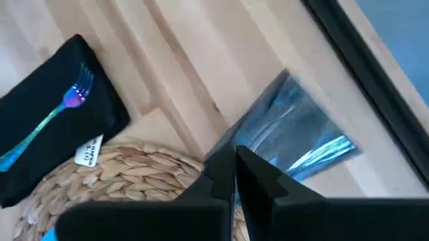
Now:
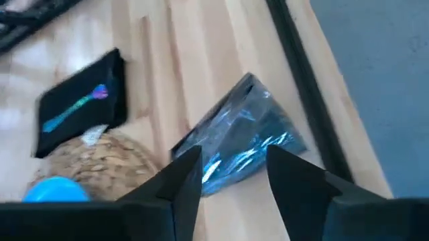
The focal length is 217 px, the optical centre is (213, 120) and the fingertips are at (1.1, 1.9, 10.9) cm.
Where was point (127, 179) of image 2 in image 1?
[165, 185]
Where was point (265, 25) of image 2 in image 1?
out of view
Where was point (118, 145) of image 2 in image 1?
[134, 153]
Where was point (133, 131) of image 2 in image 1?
[146, 131]
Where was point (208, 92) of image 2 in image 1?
[229, 66]
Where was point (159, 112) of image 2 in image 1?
[172, 100]
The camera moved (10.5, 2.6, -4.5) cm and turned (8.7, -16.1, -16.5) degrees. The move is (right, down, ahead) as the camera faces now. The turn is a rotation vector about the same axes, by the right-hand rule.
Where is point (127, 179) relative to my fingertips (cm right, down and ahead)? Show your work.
Match in image 1: (165, 185)
Lens distortion: small
With the camera's turn undone = (165, 185) rotated by (-8.7, 16.1, 16.5) degrees = (204, 211)
Shift in x = 204 − 127 = 77 px
Pixels from centre = 204 − 213 = -9 px
Depth = (focal length × move right − pixels from centre × move ahead) ÷ shift = (217 × 10.5 − (-9) × (-4.5)) ÷ 77 = (2278.5 − 40.5) ÷ 77 = 2238 ÷ 77 = 29.1 cm
Right of the camera = (x − centre x) × depth ÷ focal length = (127 − 213) × 29.1 ÷ 217 = -11.5 cm
Down from the camera = (y − centre y) × depth ÷ focal length = (179 − 120) × 29.1 ÷ 217 = 7.9 cm
Offset = (right, down, depth) − fingertips = (-11.5, 7.9, 29.1) − (1.1, 1.9, 10.9) = (-12.6, 6.0, 18.2) cm
Between the fingers? no
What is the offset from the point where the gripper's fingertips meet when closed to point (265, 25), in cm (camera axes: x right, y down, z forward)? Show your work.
Match in image 1: out of view, so can't triangulate
Estimated depth ≈ 27.9 cm
Right of the camera = (x − centre x) × depth ÷ focal length = (265 − 213) × 27.9 ÷ 217 = 6.7 cm
Down from the camera = (y − centre y) × depth ÷ focal length = (25 − 120) × 27.9 ÷ 217 = -12.2 cm
Offset = (right, down, depth) − fingertips = (6.7, -12.2, 27.9) − (1.1, 1.9, 10.9) = (5.6, -14.1, 17.0) cm
Between the fingers? no
